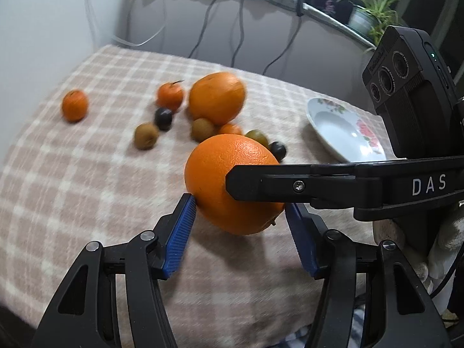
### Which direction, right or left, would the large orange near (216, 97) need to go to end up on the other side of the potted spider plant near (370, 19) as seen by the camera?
Right

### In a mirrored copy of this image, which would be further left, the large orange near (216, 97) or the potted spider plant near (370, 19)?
The potted spider plant

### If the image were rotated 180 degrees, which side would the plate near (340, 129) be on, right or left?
Left

